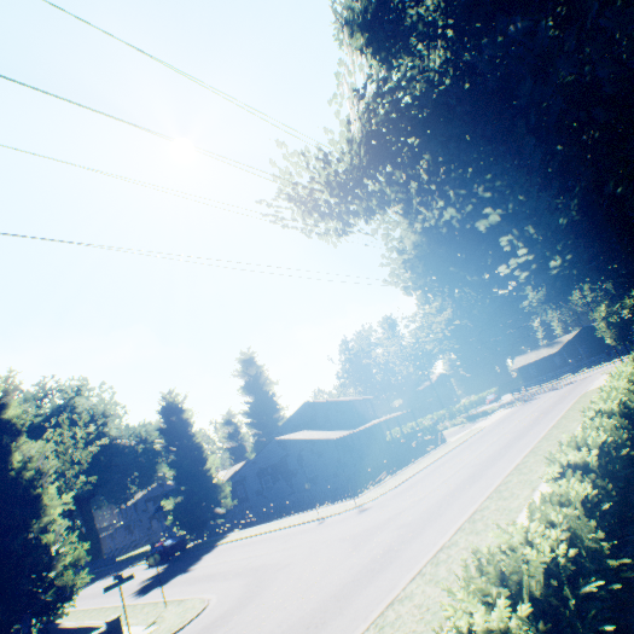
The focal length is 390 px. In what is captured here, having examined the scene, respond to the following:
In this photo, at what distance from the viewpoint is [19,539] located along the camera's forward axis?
20.2 m

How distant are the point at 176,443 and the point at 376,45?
40805 mm

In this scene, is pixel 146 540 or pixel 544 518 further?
pixel 146 540

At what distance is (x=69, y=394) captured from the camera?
2762 inches

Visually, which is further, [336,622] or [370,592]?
[370,592]

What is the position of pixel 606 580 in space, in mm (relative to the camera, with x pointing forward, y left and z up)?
(5637, -4551, -4138)

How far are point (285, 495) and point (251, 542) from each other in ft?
40.7

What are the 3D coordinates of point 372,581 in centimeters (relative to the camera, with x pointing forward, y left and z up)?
(1059, -160, -755)

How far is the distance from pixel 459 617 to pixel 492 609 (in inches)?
26.7

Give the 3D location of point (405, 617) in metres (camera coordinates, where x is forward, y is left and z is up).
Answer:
(7.69, -1.85, -6.29)

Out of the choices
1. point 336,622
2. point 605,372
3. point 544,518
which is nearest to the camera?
point 544,518

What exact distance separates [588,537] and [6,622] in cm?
2670

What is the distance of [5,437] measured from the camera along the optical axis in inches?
941

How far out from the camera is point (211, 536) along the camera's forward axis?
38.3m

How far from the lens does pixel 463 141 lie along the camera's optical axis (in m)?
9.52

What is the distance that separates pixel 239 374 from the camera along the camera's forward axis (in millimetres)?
70126

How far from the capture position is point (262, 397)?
2695 inches

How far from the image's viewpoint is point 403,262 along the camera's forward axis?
1871 cm

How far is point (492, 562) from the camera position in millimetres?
5340

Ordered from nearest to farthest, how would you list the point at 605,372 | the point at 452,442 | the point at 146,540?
the point at 452,442, the point at 605,372, the point at 146,540

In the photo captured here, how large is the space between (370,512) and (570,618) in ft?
53.0

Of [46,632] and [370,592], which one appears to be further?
[46,632]

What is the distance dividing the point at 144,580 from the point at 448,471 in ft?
78.8
